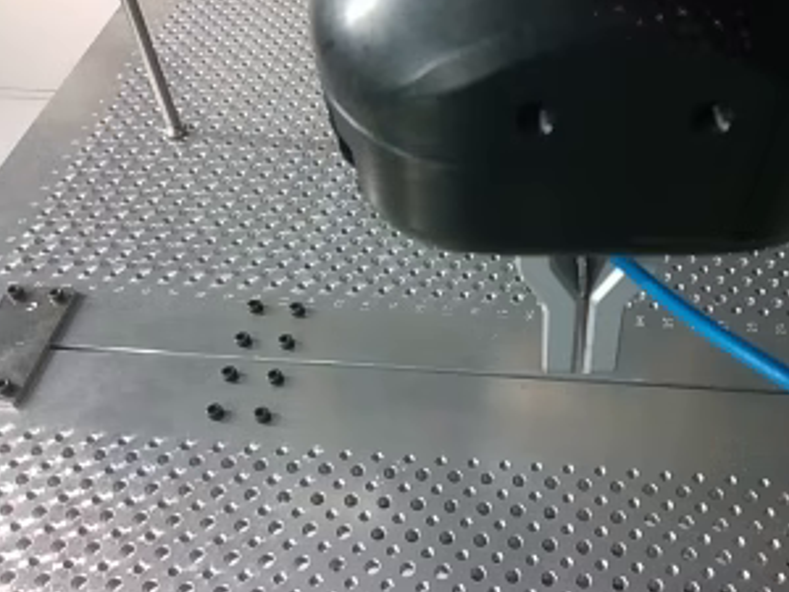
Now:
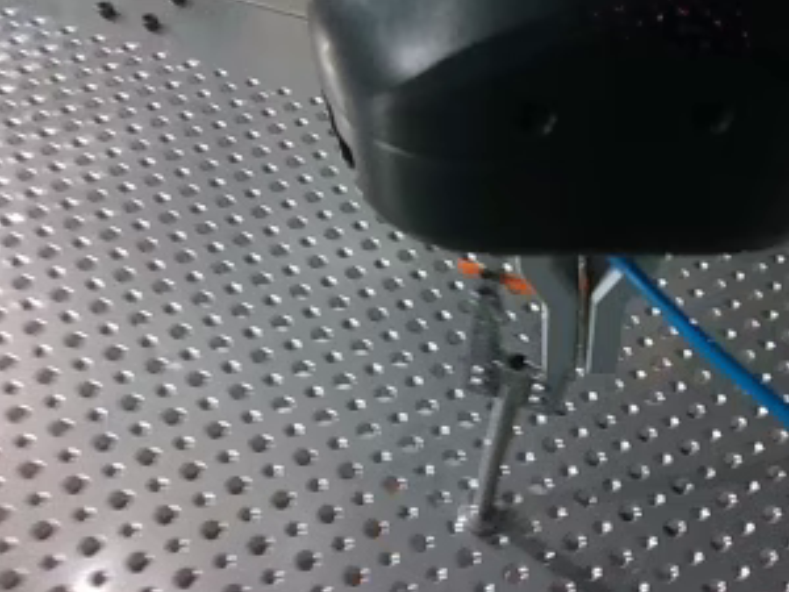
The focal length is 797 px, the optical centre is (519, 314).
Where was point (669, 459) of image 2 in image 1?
out of view
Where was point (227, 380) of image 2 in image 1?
out of view
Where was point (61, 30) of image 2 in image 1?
[186, 445]
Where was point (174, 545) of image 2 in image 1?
out of view
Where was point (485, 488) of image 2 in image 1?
out of view
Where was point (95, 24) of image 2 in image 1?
[216, 430]
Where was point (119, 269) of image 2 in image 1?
out of view
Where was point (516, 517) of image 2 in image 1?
out of view
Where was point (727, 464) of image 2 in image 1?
out of view
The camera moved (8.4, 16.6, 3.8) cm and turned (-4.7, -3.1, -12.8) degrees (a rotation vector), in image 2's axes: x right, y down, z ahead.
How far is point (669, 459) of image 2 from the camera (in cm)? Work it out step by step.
Same point in image 1: out of view, so can't triangulate
Estimated depth ~ 36.2 cm
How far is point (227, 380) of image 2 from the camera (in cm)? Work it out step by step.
Same point in image 1: out of view, so can't triangulate
Estimated depth ~ 35.9 cm
